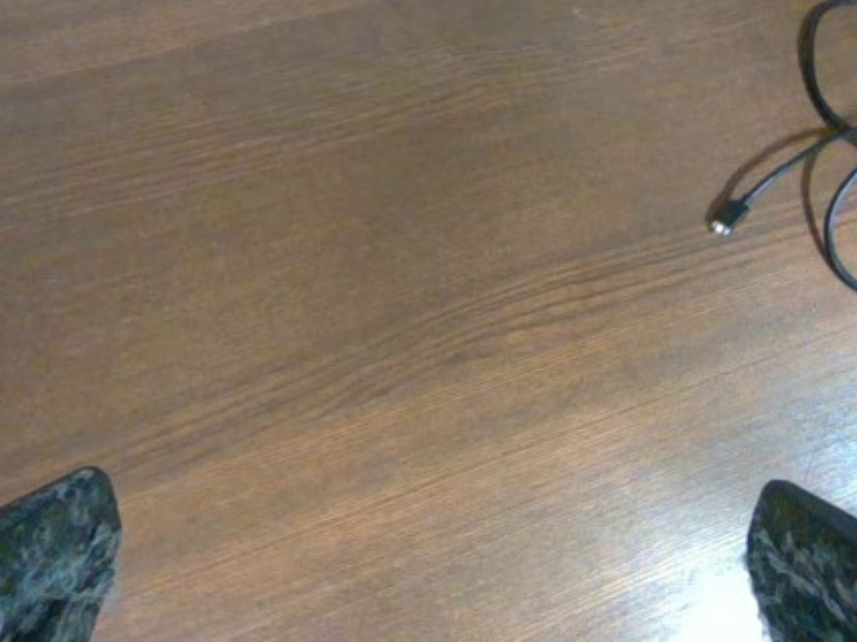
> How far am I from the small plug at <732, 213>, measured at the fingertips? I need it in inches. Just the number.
17.6
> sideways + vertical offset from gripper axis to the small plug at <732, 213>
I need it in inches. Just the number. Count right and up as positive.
8.2, -3.8
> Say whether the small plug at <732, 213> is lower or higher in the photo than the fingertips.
higher
